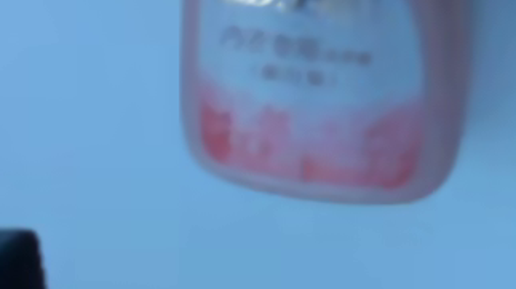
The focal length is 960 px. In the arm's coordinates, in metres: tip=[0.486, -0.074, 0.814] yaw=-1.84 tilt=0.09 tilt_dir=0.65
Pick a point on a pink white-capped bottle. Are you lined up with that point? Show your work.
Pink white-capped bottle: at (325, 50)
Going straight down, the gripper lands at: (429, 76)
Error right in the picture ~ -0.019 m
Error up in the picture ~ 0.006 m
Picture right, in the arm's axes = (cos(yaw), sin(yaw)) = (cos(-1.84), sin(-1.84)) = (-0.266, -0.964)
Picture up, in the arm's axes = (-sin(yaw), cos(yaw)) = (0.964, -0.266)
Move = error right * picture right + error up * picture up = -0.019 * (-0.266, -0.964) + 0.006 * (0.964, -0.266) = (0.011, 0.017) m
New position = tip + move = (0.486, -0.074) + (0.011, 0.017) = (0.497, -0.057) m
Length of the move = sqrt(0.011**2 + 0.017**2) = 0.02025 m
Lined up (within 0.02 m)? 0.02025 >= 0.02, so no
